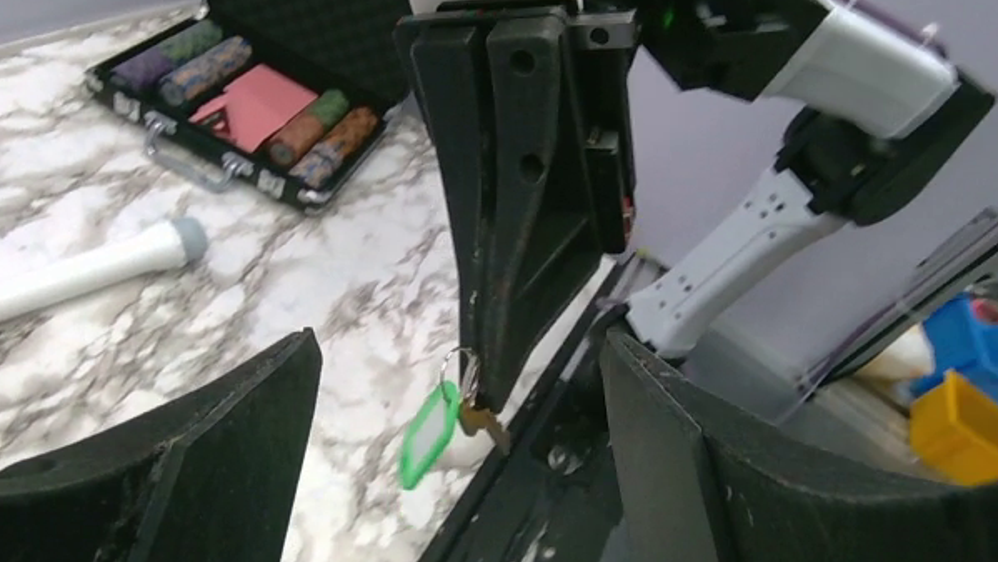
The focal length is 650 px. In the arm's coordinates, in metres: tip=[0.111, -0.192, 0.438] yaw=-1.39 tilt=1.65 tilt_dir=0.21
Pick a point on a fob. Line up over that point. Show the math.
Fob: pixel (429, 434)
Going straight down, the gripper lands: below the picture
Error right in the picture ≈ 0.013 m
Error up in the picture ≈ 0.016 m
Picture right, in the arm's axes = (cos(yaw), sin(yaw)) = (cos(-1.39), sin(-1.39)) = (0.180, -0.984)
Picture up, in the arm's axes = (-sin(yaw), cos(yaw)) = (0.984, 0.180)
Move = error right × picture right + error up × picture up = 0.013 × (0.180, -0.984) + 0.016 × (0.984, 0.180) = (0.018, -0.010) m
Target = tip + move = (0.111, -0.192) + (0.018, -0.010) = (0.129, -0.202) m
Length of the move = √(0.018² + (-0.010)²) = 0.021 m
Lined up to begin with (within 0.02 m)? 0.021 ≥ 0.02, so no
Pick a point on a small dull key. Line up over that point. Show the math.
Small dull key: pixel (485, 426)
Going straight down, the gripper lands: below the picture
Error right in the picture ≈ 0.034 m
Error up in the picture ≈ 0.026 m
Picture right, in the arm's axes = (cos(yaw), sin(yaw)) = (cos(-1.39), sin(-1.39)) = (0.180, -0.984)
Picture up, in the arm's axes = (-sin(yaw), cos(yaw)) = (0.984, 0.180)
Move = error right × picture right + error up × picture up = 0.034 × (0.180, -0.984) + 0.026 × (0.984, 0.180) = (0.032, -0.029) m
Target = tip + move = (0.111, -0.192) + (0.032, -0.029) = (0.143, -0.221) m
Length of the move = √(0.032² + (-0.029)²) = 0.043 m
Lined up to begin with (within 0.02 m)? 0.043 ≥ 0.02, so no
